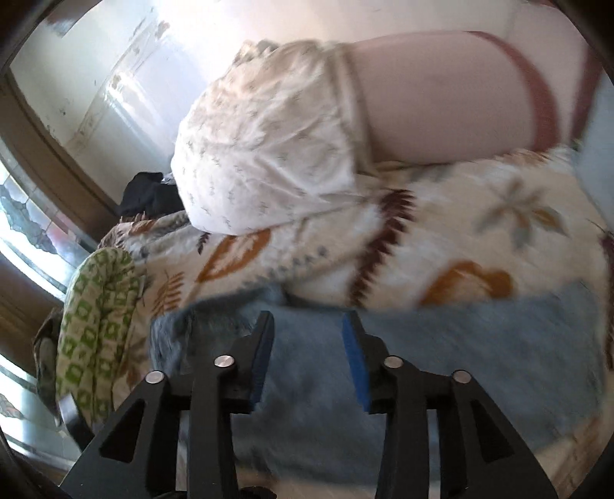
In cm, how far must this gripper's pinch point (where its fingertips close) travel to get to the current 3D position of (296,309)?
12.5

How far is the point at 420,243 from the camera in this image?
10.82 inches

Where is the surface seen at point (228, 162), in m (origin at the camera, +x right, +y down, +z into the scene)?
(-0.122, -0.150, 0.343)

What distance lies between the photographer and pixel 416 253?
271mm

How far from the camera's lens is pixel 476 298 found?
0.683 ft

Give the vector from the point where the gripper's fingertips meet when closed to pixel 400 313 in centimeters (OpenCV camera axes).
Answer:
(9.2, 1.9, 8.3)

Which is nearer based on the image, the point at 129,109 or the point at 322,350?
the point at 322,350

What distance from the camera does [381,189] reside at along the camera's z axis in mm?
352

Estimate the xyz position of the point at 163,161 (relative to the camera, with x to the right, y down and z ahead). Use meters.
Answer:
(-0.590, -0.395, 0.797)

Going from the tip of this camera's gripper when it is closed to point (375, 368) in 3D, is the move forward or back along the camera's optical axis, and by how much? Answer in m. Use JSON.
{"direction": "back", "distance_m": 0.056}

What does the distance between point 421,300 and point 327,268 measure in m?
0.13

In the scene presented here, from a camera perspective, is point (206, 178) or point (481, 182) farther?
point (206, 178)

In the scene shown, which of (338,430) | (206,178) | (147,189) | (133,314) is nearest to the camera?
(338,430)

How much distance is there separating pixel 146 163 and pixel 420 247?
107.6 cm

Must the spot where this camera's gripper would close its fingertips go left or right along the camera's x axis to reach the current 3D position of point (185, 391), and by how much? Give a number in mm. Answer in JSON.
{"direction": "left", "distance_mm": 42}

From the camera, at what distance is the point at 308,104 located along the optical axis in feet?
1.03

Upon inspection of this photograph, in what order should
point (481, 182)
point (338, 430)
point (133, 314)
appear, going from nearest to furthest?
point (338, 430) < point (481, 182) < point (133, 314)

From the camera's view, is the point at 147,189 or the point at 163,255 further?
the point at 147,189

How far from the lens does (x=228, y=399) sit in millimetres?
62

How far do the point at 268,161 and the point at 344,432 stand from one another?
0.35 meters

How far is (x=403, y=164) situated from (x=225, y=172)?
0.31 meters

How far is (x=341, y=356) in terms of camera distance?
0.21 metres

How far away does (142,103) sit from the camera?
56.1 cm

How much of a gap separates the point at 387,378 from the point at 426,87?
1.351 feet

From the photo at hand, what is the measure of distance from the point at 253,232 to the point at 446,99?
1.359ft

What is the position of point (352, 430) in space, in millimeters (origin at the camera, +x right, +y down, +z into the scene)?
(45, 166, 177)

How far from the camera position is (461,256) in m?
0.24
